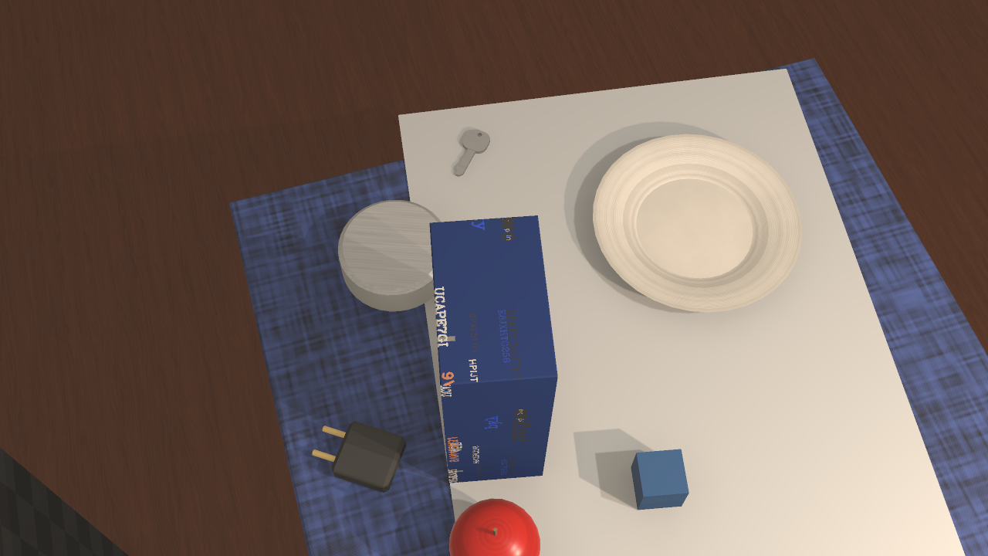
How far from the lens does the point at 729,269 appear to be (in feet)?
2.746

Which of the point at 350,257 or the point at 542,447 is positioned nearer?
the point at 542,447

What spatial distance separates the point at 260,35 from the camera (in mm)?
2038

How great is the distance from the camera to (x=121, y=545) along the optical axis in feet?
5.141

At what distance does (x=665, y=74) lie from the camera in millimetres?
2001

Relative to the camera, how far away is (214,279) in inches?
70.15

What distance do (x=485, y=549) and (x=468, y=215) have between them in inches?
11.50

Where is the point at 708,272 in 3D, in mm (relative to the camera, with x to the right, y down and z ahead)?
(169, -4, 835)

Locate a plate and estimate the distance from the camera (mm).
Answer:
(697, 223), 857 mm

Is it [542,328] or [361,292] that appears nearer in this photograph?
[542,328]

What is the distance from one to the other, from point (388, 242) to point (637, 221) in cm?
20.4

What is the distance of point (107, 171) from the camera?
6.185ft

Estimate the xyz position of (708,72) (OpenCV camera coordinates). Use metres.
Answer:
(0.407, -0.388, 2.003)

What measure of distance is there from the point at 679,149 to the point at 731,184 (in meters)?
0.051

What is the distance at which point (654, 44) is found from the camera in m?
2.036

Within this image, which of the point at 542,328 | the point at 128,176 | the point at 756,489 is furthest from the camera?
the point at 128,176

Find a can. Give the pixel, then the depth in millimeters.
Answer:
(389, 255), 805 millimeters

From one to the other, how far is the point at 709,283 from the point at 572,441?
0.557 feet

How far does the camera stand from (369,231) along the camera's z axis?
2.673 ft
